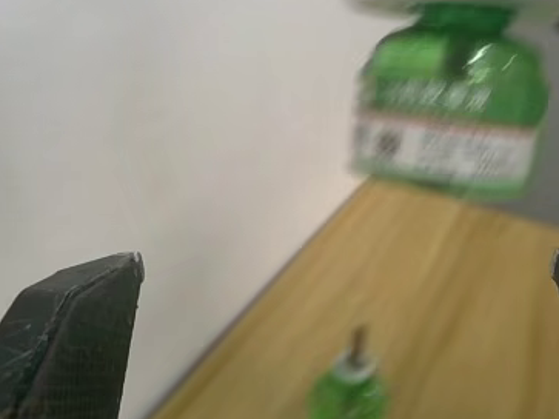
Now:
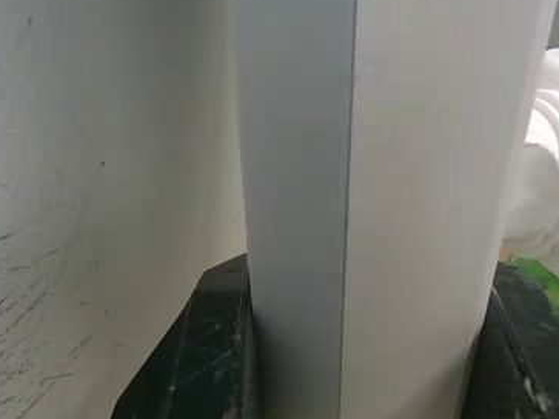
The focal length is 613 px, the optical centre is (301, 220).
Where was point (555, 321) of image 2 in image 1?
on the gripper
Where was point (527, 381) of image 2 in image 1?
on the gripper
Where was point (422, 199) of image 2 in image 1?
out of view
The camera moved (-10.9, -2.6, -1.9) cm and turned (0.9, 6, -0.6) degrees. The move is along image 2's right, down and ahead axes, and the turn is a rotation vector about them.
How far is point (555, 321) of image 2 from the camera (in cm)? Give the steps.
In image 1: it moves with the camera, so can't triangulate
Depth by eye ≈ 7.0 cm
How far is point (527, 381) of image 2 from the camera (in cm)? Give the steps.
In image 1: it moves with the camera, so can't triangulate
Depth by eye ≈ 6.2 cm
